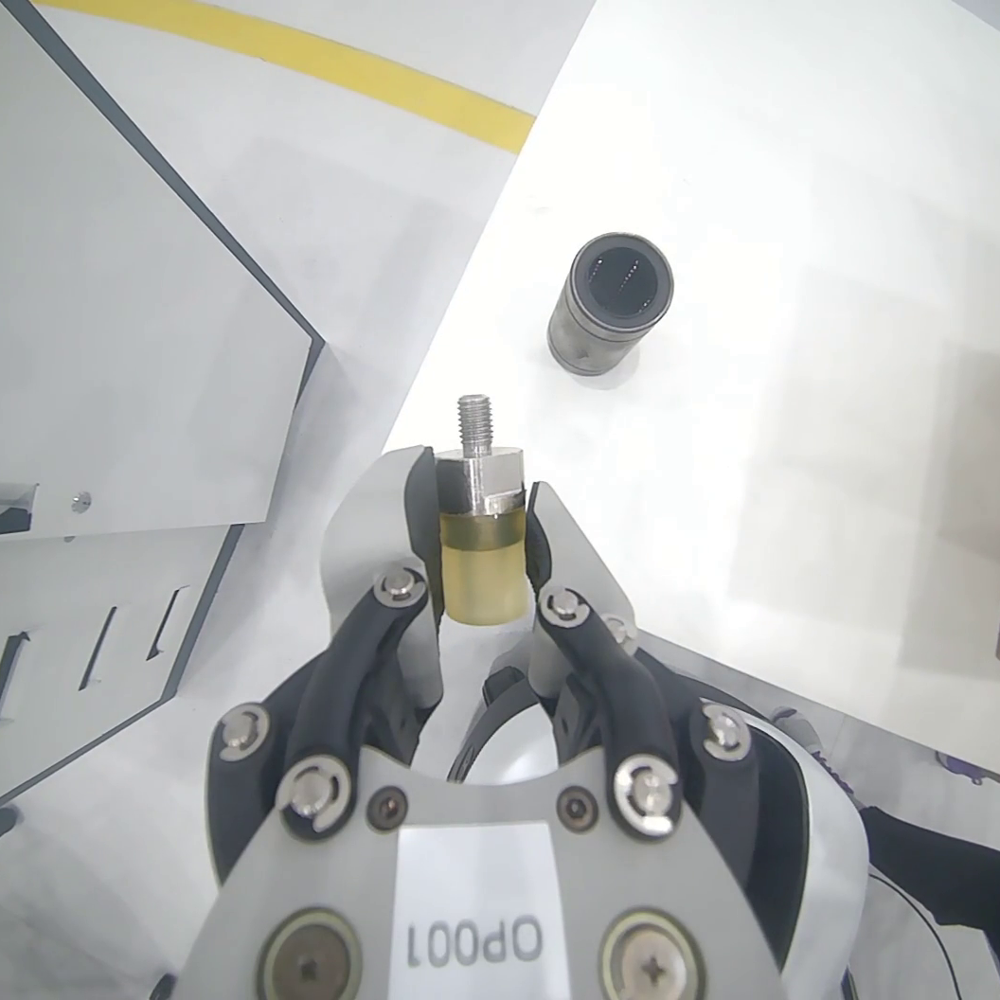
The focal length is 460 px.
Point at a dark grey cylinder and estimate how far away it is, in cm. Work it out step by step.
Position in the image: (616, 293)
Endpoints: (570, 270), (642, 337)
Apparent size = sqrt((642 - 570)^2 + (337 - 270)^2) = 98 px
True size ≈ 4.7 cm
Distance from the camera = focal length * true size / apparent size = 460 * 4.7 / 98 = 22.1 cm
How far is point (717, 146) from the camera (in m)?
0.296
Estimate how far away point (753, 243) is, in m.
0.294
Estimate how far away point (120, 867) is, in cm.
83.4
